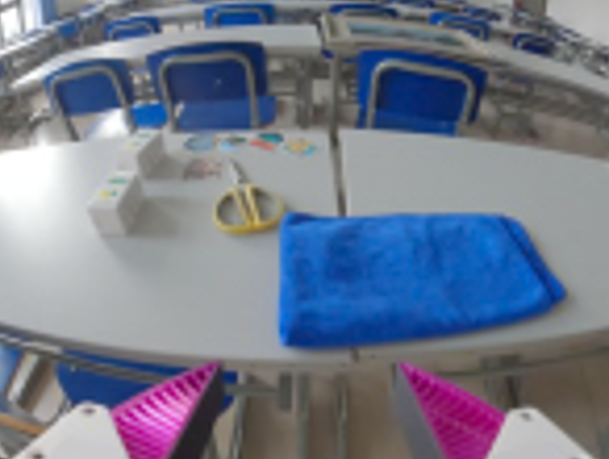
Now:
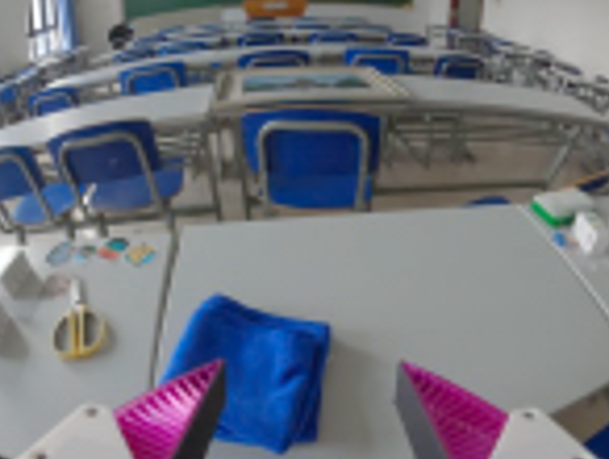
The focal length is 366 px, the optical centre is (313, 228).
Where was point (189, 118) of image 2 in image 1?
[300, 49]
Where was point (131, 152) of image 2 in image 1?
[239, 73]
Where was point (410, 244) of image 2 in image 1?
[538, 171]
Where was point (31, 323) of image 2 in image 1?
[175, 201]
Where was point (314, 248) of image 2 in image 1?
[465, 161]
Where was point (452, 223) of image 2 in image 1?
[564, 163]
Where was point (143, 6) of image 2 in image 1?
out of view
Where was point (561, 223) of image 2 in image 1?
out of view
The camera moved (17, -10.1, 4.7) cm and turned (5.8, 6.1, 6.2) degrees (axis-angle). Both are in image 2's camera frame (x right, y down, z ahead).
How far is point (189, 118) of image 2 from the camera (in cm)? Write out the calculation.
Same point in image 1: (300, 49)
Lens distortion: too large to triangulate
Depth by eye ≈ 100.4 cm
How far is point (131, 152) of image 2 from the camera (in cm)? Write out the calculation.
Same point in image 1: (239, 73)
Lens distortion: too large to triangulate
Depth by eye ≈ 98.2 cm
